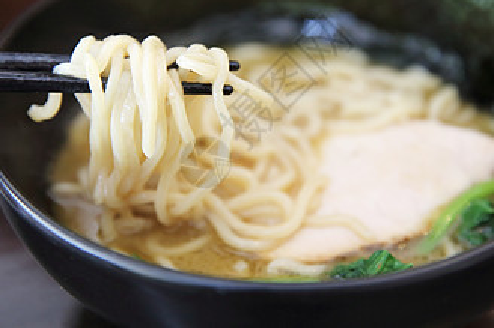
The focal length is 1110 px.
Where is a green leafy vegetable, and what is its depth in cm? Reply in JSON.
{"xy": [369, 267], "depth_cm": 36.6}
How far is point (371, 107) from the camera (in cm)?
45.6
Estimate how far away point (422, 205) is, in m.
0.40
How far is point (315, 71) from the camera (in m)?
0.48
